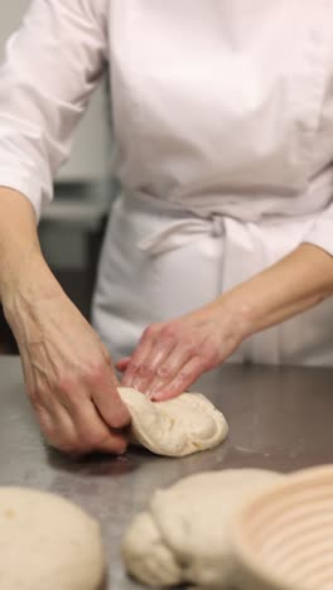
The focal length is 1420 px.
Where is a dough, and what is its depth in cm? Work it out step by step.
Location: (174, 422)
Endpoints: (130, 414), (226, 433)
Span in the image = sqrt((226 - 130)**2 + (433 - 414)**2) = 98 px
Actual span ~ 13.0 cm
Depth = focal length * actual span / span in the image = 1420 * 13.0 / 98 = 188.4 cm
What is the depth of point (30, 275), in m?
1.97
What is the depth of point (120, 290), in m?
2.40
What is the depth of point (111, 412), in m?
1.84
